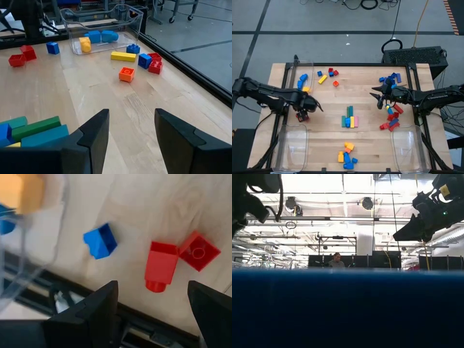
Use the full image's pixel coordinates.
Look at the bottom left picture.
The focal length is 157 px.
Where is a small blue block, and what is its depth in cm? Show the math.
Pixel: (100, 241)
Edge pixels: (94, 229), (107, 256)
Size in pixels = sqrt((107 - 94)^2 + (256 - 229)^2) = 30 px
True size: about 3.3 cm
Depth = focal length * true size / size in pixels = 157 * 3.3 / 30 = 17.3 cm
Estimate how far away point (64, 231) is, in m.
0.21
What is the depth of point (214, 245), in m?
0.18
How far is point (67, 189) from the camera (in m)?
0.18
